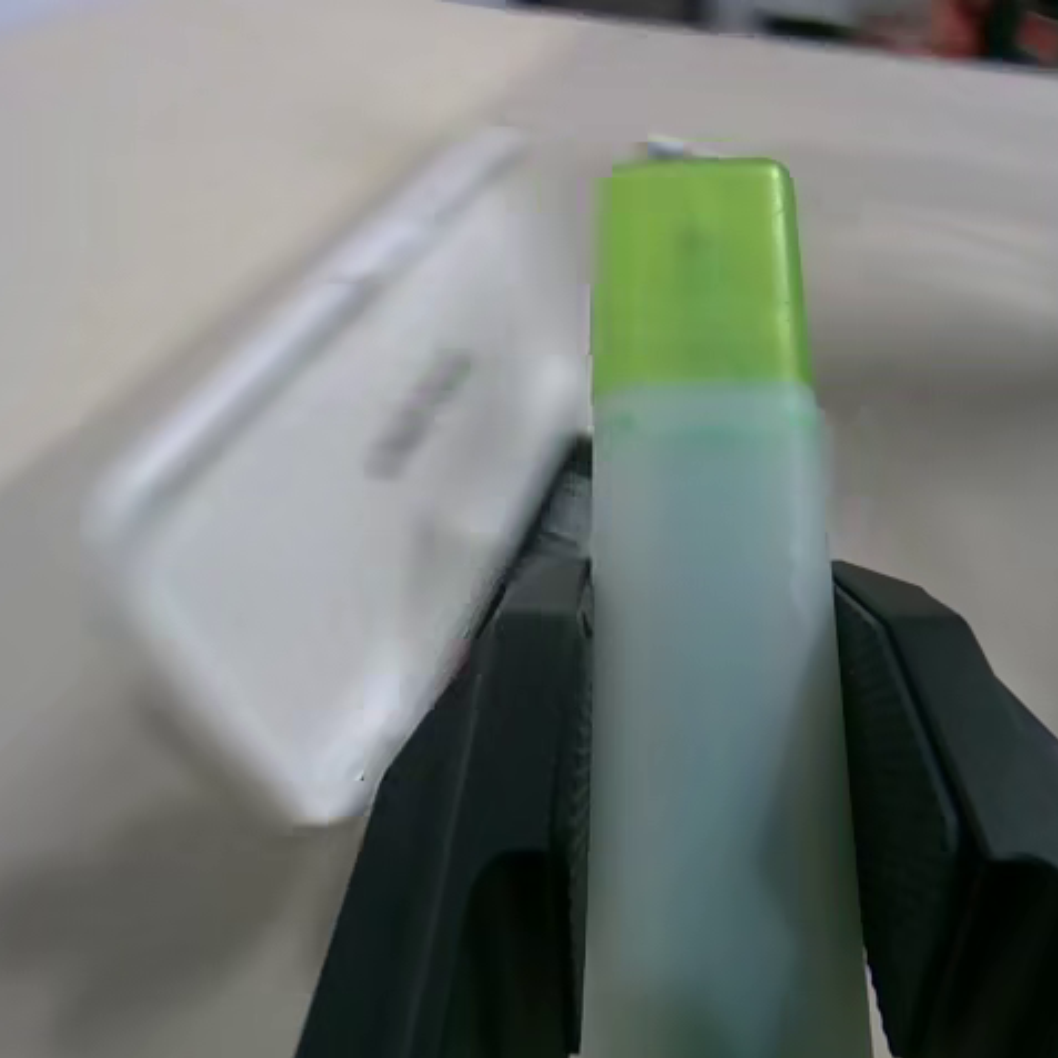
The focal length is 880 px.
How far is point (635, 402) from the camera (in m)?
0.094
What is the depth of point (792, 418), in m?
0.092
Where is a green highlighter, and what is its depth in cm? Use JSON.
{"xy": [724, 908], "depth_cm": 7.3}
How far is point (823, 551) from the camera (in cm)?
8.8
